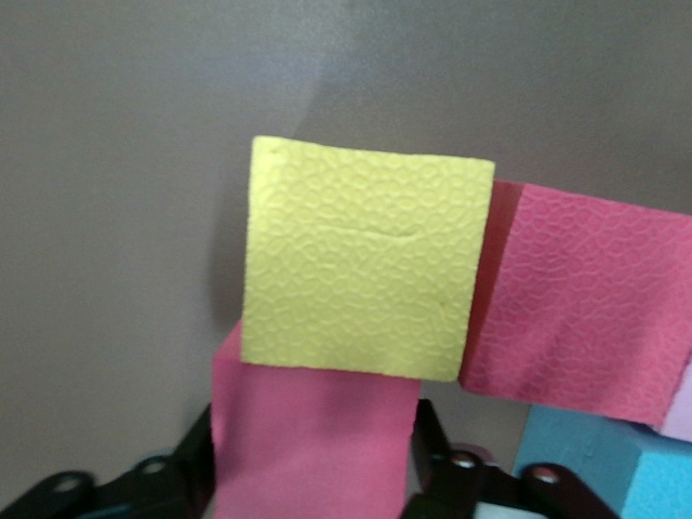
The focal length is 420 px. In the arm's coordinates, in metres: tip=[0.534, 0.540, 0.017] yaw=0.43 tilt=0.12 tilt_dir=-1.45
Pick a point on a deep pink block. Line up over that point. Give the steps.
Deep pink block: pixel (314, 443)
Spot straight below the gripper: (320, 413)
Error right in the picture ≈ 0.001 m
Error up in the picture ≈ 0.015 m (measured parallel to the ground, though from here the point appears below the landing spot)
Picture right, in the arm's axes = (cos(yaw), sin(yaw)) = (cos(0.43), sin(0.43)) = (0.909, 0.417)
Picture up, in the arm's axes = (-sin(yaw), cos(yaw)) = (-0.417, 0.909)
Move = error right × picture right + error up × picture up = 0.001 × (0.909, 0.417) + 0.015 × (-0.417, 0.909) = (-0.005, 0.014) m
Target = tip + move = (0.534, 0.540) + (-0.005, 0.014) = (0.529, 0.554) m
Distance to move = √((-0.005)² + 0.014²) = 0.015 m
Lined up already (within 0.02 m)? 0.015 < 0.02, so yes
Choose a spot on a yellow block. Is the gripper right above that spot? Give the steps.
Yellow block: pixel (362, 281)
Spot straight below the gripper: (320, 413)
Error right in the picture ≈ 0.016 m
Error up in the picture ≈ 0.066 m
Picture right, in the arm's axes = (cos(yaw), sin(yaw)) = (cos(0.43), sin(0.43)) = (0.909, 0.417)
Picture up, in the arm's axes = (-sin(yaw), cos(yaw)) = (-0.417, 0.909)
Move = error right × picture right + error up × picture up = 0.016 × (0.909, 0.417) + 0.066 × (-0.417, 0.909) = (-0.013, 0.067) m
Target = tip + move = (0.534, 0.540) + (-0.013, 0.067) = (0.521, 0.607) m
Distance to move = √((-0.013)² + 0.067²) = 0.068 m
Lined up (within 0.02 m)? 0.068 ≥ 0.02, so no
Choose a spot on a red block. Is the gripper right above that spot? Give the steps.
Red block: pixel (572, 314)
Spot straight below the gripper: (320, 413)
Error right in the picture ≈ 0.072 m
Error up in the picture ≈ 0.056 m
Picture right, in the arm's axes = (cos(yaw), sin(yaw)) = (cos(0.43), sin(0.43)) = (0.909, 0.417)
Picture up, in the arm's axes = (-sin(yaw), cos(yaw)) = (-0.417, 0.909)
Move = error right × picture right + error up × picture up = 0.072 × (0.909, 0.417) + 0.056 × (-0.417, 0.909) = (0.042, 0.081) m
Target = tip + move = (0.534, 0.540) + (0.042, 0.081) = (0.576, 0.621) m
Distance to move = √(0.042² + 0.081²) = 0.091 m
Lined up (within 0.02 m)? 0.091 ≥ 0.02, so no
